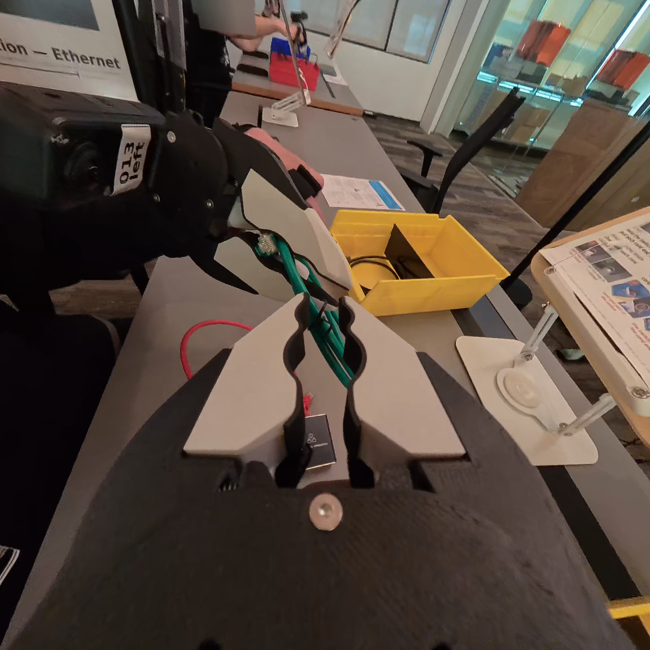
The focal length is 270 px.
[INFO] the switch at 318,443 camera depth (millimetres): 325
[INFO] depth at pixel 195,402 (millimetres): 75
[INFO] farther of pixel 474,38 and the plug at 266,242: pixel 474,38
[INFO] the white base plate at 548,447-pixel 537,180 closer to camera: white base plate at 548,447
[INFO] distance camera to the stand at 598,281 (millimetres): 357
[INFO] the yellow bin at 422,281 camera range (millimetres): 448
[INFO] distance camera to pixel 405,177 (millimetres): 1290
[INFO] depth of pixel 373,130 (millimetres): 3995
